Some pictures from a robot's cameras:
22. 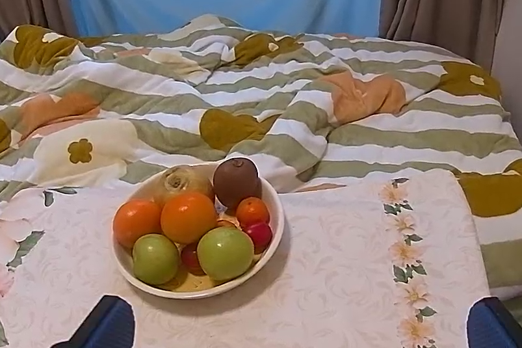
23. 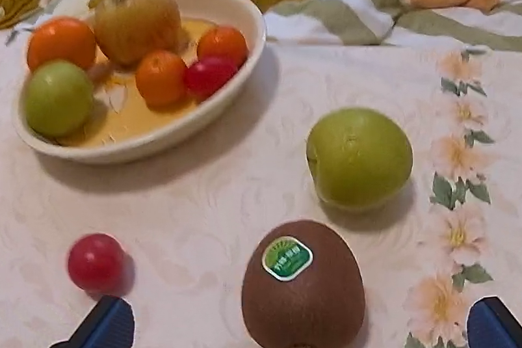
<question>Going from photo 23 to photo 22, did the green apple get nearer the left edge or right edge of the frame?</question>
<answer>Left edge.</answer>
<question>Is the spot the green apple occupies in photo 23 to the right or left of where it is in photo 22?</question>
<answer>Right.</answer>
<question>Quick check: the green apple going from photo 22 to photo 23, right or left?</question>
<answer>Right.</answer>
